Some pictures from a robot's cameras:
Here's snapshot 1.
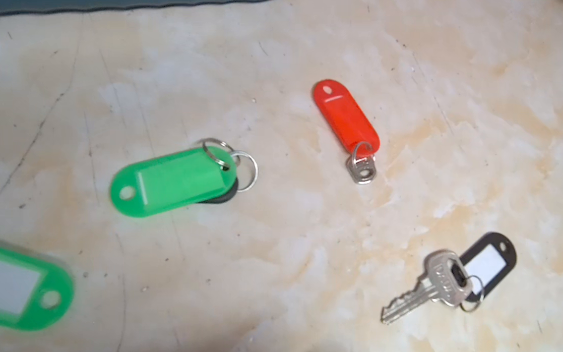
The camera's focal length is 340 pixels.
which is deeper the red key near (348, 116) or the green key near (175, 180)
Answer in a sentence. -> Ranking the red key near (348, 116) and the green key near (175, 180) by depth, the farther comes out as the red key.
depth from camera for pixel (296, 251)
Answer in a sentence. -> Seen from the camera, pixel (296, 251) lies at a depth of 0.153 m.
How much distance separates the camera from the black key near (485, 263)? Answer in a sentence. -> The black key near (485, 263) lies at roughly 0.166 m from the camera.
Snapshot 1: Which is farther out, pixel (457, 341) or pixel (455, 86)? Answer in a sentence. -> Out of pixel (457, 341) and pixel (455, 86), the one further from the camera is pixel (455, 86).
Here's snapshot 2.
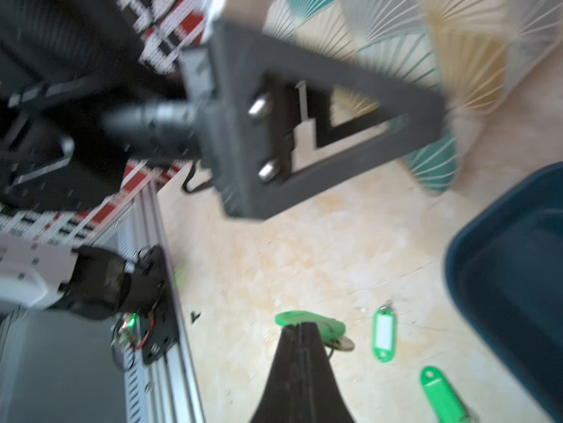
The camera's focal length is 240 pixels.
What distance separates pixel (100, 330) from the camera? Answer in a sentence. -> Measured from the camera, pixel (100, 330) is 0.496 m away.
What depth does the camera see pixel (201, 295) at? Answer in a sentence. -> In camera coordinates, pixel (201, 295) has a depth of 0.404 m.
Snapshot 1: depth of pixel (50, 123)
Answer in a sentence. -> In camera coordinates, pixel (50, 123) has a depth of 0.160 m.
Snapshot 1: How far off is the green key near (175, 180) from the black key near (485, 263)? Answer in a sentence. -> The 3D distance between the black key near (485, 263) and the green key near (175, 180) comes to 0.160 m.
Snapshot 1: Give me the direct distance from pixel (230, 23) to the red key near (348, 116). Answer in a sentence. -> The red key near (348, 116) lies at a distance from pixel (230, 23) of about 0.078 m.
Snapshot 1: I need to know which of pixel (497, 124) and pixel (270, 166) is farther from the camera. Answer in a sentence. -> Comparing how far pixel (497, 124) and pixel (270, 166) are from the camera, the farther is pixel (497, 124).
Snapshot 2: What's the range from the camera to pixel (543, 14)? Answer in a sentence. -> Measured from the camera, pixel (543, 14) is 0.200 m away.
